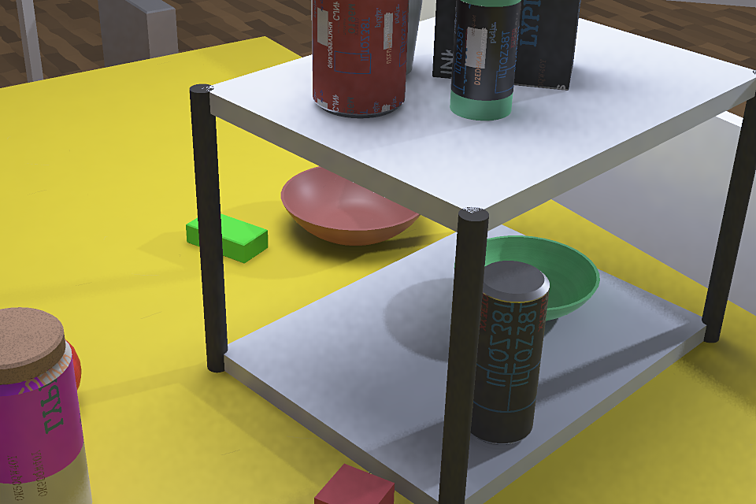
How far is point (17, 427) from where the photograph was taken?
692mm

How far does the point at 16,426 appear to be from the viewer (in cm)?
69.1

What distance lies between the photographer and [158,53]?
9.153ft

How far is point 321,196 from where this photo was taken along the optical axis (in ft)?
3.860

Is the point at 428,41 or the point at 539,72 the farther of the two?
the point at 428,41

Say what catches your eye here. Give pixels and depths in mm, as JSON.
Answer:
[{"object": "block", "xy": [235, 238], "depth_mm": 1079}]

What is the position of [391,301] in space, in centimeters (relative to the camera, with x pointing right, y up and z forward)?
(1.2, -4.4, 99.7)

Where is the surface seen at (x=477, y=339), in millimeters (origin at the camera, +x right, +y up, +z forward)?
(62, -55, 690)

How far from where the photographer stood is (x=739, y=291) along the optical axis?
114.8cm

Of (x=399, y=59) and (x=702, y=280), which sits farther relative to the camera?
(x=702, y=280)

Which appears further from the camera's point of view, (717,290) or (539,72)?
(717,290)

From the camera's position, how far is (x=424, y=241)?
44.43 inches

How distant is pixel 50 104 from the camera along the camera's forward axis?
1412 mm

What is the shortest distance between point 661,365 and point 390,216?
0.347 m

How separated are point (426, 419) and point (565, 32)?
0.309 m

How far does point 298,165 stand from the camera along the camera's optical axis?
127.4cm

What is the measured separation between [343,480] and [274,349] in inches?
7.78

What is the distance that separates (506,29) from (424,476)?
0.320 metres
